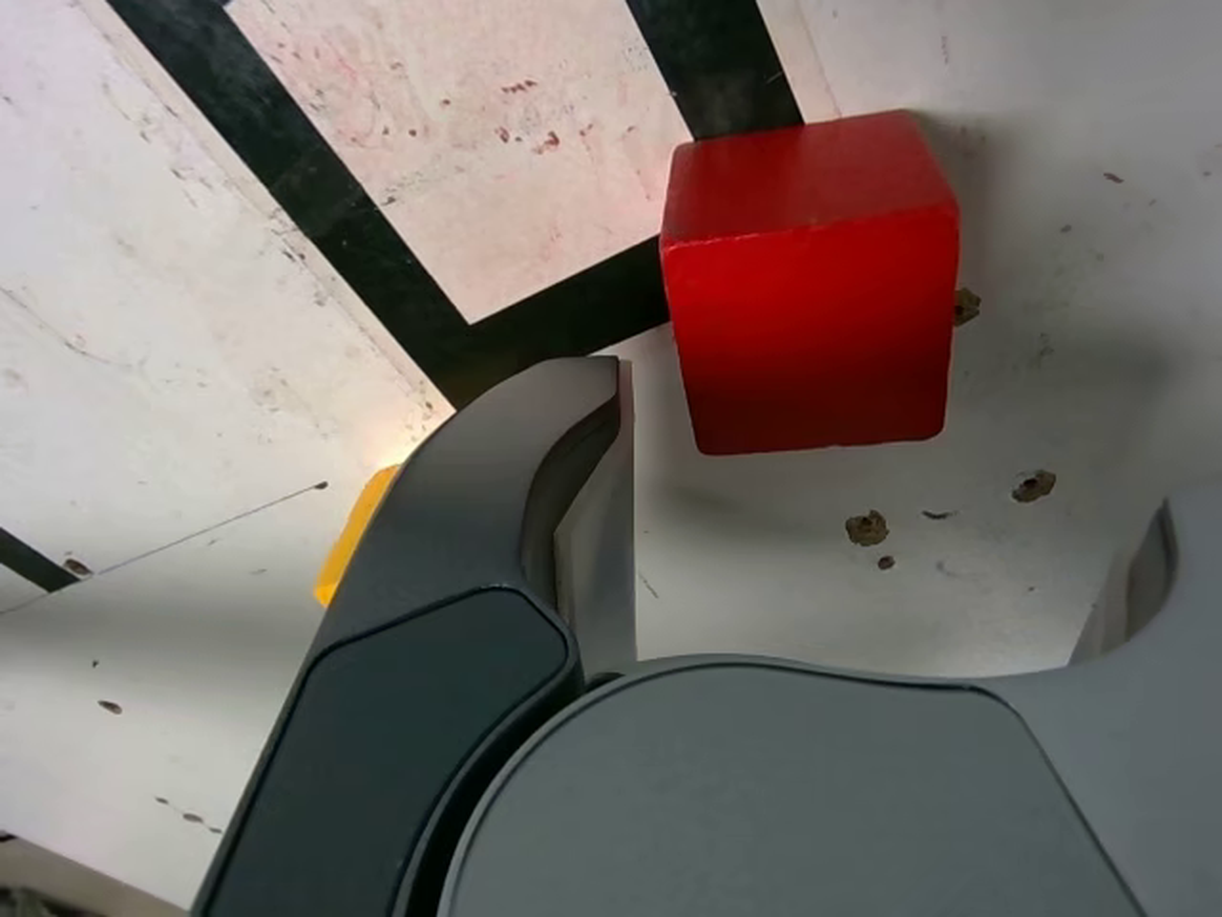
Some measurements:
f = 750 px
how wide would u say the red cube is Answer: Approx. 3.9cm
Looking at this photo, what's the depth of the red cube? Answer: Approx. 10.3cm
